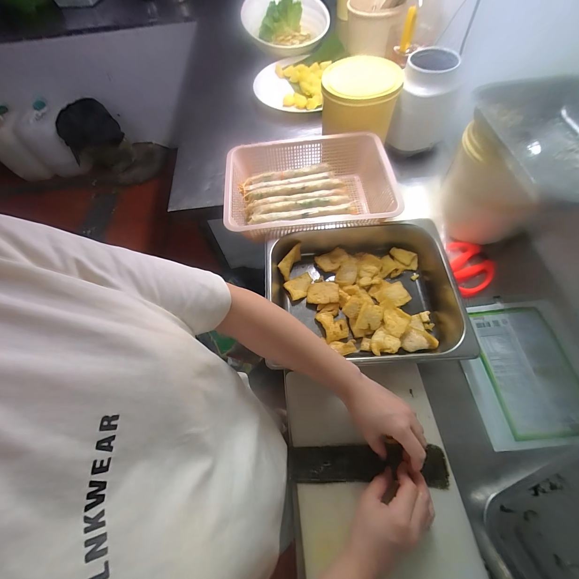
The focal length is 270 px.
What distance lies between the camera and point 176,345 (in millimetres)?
217

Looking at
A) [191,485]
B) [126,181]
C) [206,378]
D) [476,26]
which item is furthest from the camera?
[126,181]

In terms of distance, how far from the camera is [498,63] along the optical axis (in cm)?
72.2

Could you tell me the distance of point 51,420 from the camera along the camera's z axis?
0.144 m

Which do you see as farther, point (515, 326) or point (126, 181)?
point (126, 181)

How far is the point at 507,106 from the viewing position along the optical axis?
0.419 meters

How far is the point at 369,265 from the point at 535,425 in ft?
1.136

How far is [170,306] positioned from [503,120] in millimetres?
557

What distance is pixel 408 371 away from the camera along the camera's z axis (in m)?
0.422

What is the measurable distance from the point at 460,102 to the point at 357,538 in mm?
826

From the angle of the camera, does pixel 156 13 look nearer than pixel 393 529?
No

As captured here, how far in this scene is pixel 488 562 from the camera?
1.093 feet

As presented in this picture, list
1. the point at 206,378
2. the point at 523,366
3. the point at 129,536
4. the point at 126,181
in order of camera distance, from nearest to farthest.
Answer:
the point at 129,536 < the point at 206,378 < the point at 523,366 < the point at 126,181

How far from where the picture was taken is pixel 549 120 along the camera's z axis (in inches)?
16.66

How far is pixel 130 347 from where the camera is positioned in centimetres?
18.6

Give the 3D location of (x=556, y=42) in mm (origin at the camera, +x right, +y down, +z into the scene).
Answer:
(685, -634, 682)

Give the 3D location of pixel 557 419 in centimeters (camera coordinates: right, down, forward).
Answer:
(39.6, 19.2, 39.2)

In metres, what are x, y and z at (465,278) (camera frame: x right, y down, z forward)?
(0.336, -0.020, 0.508)

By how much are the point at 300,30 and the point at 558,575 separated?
4.958ft

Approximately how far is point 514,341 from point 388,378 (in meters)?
0.232

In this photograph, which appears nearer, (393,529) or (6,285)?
(6,285)

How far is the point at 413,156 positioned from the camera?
28.38 inches

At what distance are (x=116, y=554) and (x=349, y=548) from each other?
28.0cm
